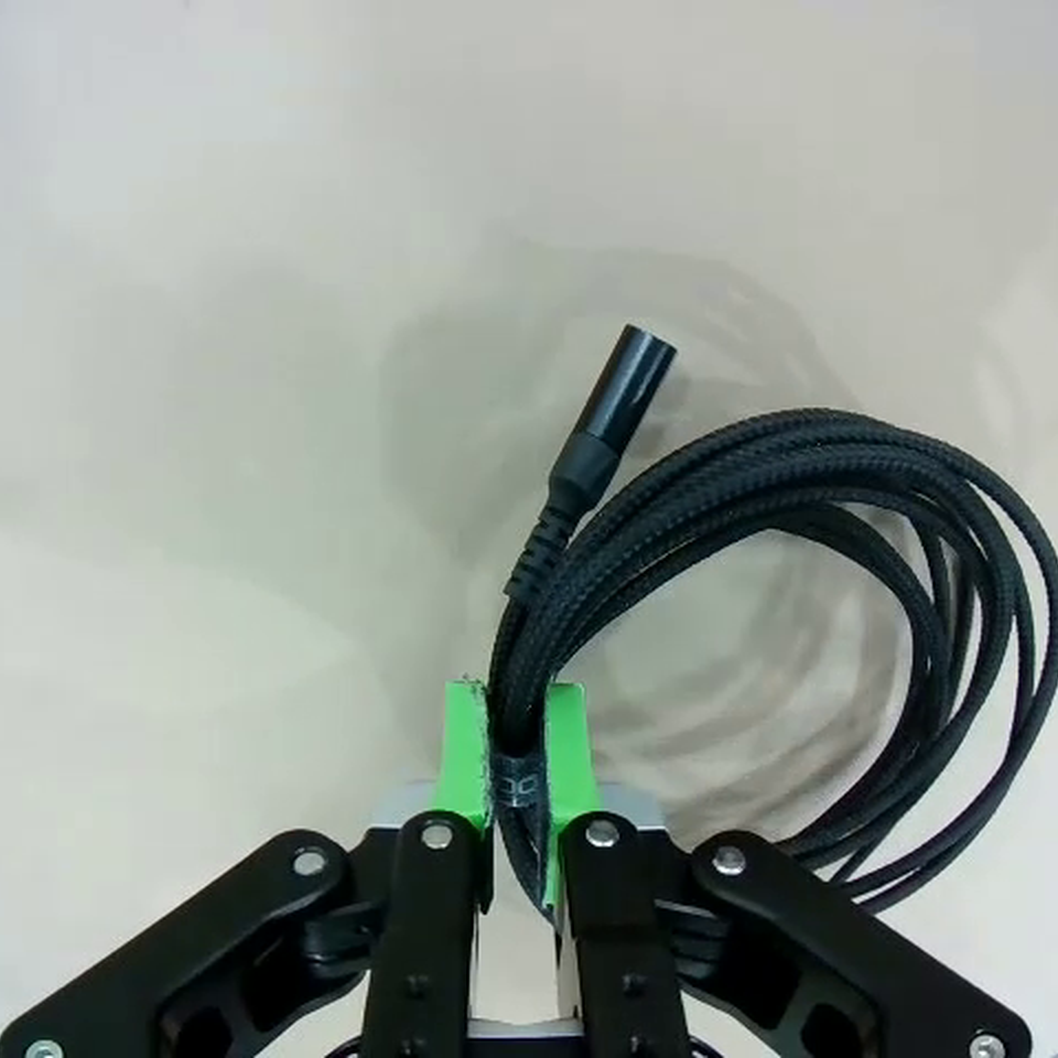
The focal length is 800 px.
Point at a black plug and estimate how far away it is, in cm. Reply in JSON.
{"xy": [640, 362], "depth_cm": 13.1}
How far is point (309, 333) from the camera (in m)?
0.156
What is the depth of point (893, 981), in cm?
7.6
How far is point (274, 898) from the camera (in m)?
0.092
